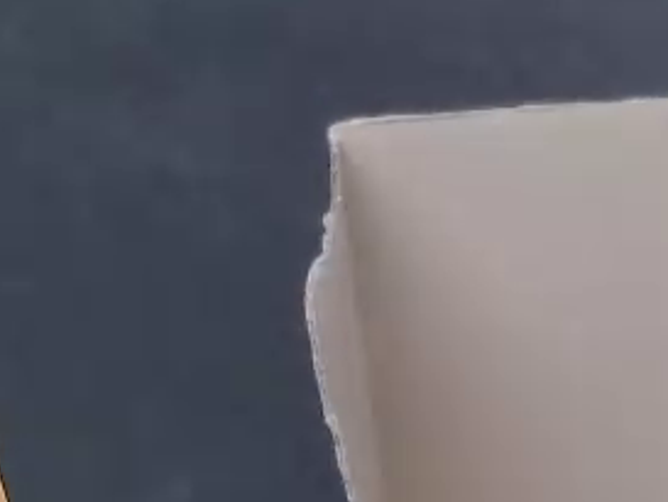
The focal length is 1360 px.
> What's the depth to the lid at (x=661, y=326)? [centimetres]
34 cm
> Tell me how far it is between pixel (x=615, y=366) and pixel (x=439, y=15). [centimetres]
37 cm
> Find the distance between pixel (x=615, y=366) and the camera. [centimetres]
34 cm
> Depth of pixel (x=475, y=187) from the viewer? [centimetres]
33 cm
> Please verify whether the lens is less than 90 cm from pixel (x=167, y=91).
yep
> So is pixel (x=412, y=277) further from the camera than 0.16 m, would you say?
yep
